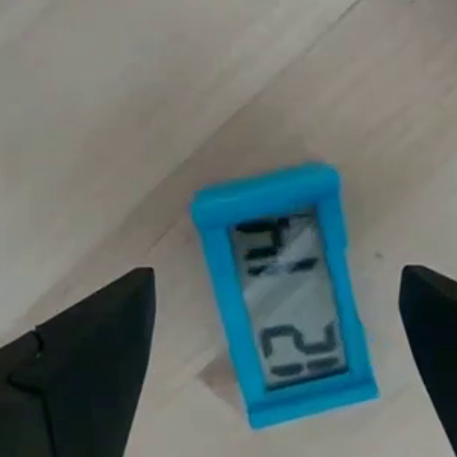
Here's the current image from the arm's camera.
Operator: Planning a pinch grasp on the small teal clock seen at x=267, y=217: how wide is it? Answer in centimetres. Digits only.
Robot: 3.3
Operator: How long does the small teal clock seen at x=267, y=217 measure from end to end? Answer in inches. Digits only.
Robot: 2.5
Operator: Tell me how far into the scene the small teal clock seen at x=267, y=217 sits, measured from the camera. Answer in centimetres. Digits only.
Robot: 11.8
